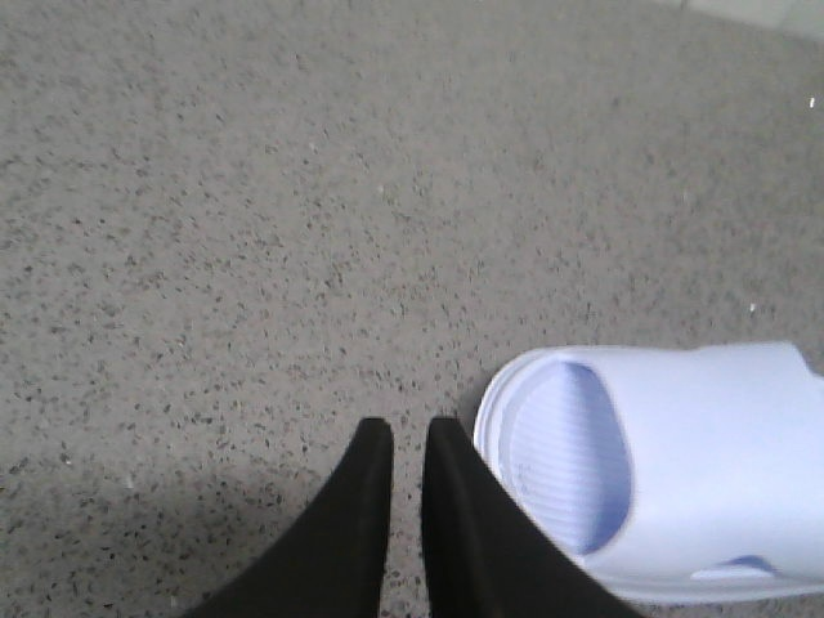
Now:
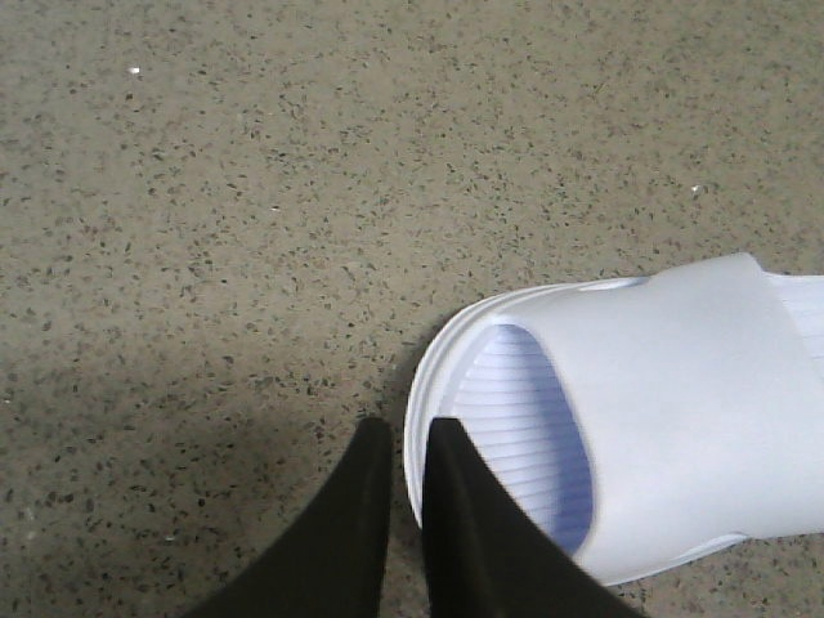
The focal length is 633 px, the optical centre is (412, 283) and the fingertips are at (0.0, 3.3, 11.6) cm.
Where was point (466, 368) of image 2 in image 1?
[532, 387]
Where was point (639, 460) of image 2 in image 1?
[670, 480]
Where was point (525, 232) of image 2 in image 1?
[596, 310]
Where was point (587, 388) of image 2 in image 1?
[635, 416]
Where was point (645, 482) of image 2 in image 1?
[673, 498]
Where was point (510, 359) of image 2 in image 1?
[571, 390]
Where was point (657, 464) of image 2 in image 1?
[686, 486]
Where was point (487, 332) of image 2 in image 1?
[554, 366]
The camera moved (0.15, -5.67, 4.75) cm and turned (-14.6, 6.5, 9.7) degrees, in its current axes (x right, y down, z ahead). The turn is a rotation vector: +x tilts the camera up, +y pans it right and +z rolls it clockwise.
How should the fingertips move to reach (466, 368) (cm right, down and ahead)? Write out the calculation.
Match in image 1: (532, 387)
Lens distortion: small
Without the rotation = (532, 387) rotated by (14.6, -6.5, -9.7) degrees = (460, 210)
Disparity in y = 210 - 368 = -158 px
Pixels from centre = 210 - 283 = -73 px
Depth = (focal length * move down - pixels from centre * move ahead) / disparity = (633 * (-5.67) - (-73) * 4.75) / (-158) = (-3589.11 - (-346.75)) / (-158) = -3242.36 / (-158) = 20.5 cm
Right of the camera = (x - centre x) * depth / focal length = (466 - 412) * 20.5 / 633 = 1.7 cm
Down from the camera = (y - centre y) * depth / focal length = (368 - 283) * 20.5 / 633 = 2.8 cm
From the fingertips = (right, down, depth) - fingertips = (1.7, 2.8, 20.5) - (0.0, 3.3, 11.6) = (1.7, -0.5, 8.9) cm
Is that point where the fingertips would close? no
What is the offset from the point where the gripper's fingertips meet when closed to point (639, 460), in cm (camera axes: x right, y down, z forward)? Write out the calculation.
Match in image 1: (670, 480)
Lens distortion: small
Without the rotation = (670, 480) rotated by (14.6, -6.5, -9.7) degrees = (596, 273)
Disparity in y = 273 - 460 = -187 px
Pixels from centre = 273 - 283 = -10 px
Depth = (focal length * move down - pixels from centre * move ahead) / disparity = (633 * (-5.67) - (-10) * 4.75) / (-187) = (-3589.11 - (-47.5)) / (-187) = -3541.61 / (-187) = 18.9 cm
Right of the camera = (x - centre x) * depth / focal length = (639 - 412) * 18.9 / 633 = 6.8 cm
Down from the camera = (y - centre y) * depth / focal length = (460 - 283) * 18.9 / 633 = 5.3 cm
From the fingertips = (right, down, depth) - fingertips = (6.8, 5.3, 18.9) - (0.0, 3.3, 11.6) = (6.8, 2.0, 7.3) cm
Is that point where the fingertips would close? no
